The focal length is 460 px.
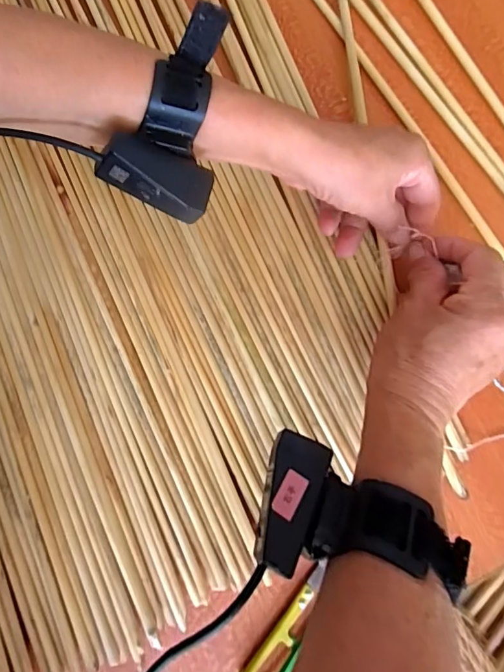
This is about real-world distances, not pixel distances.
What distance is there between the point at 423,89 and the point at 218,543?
0.402 metres

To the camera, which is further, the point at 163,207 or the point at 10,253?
the point at 10,253

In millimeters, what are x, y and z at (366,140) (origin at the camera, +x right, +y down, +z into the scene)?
(75, -132, 300)

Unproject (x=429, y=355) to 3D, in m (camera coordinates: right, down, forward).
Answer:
(0.103, 0.003, 0.325)

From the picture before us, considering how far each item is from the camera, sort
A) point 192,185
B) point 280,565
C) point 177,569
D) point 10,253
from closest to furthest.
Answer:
point 192,185 < point 280,565 < point 10,253 < point 177,569

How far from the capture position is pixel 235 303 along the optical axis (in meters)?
0.369

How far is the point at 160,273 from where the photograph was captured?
358 mm

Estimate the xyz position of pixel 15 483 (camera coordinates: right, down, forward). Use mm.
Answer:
(-176, 103, 346)

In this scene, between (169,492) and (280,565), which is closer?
(280,565)

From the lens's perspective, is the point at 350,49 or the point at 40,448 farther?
the point at 350,49

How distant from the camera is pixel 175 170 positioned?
0.260 meters

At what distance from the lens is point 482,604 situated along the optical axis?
677 mm

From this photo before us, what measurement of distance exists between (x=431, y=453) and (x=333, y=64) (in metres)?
0.311

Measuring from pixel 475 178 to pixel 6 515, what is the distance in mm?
456

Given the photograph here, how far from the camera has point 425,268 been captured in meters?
0.360

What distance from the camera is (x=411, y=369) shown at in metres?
0.328

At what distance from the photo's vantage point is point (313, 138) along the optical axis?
281mm

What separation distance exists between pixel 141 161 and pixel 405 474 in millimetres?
225

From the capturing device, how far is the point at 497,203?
416mm

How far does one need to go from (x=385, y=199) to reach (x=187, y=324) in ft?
0.557

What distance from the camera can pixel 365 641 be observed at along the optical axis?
25.8cm

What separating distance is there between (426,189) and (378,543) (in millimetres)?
222

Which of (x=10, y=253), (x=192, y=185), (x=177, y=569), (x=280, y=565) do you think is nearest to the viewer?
(x=192, y=185)
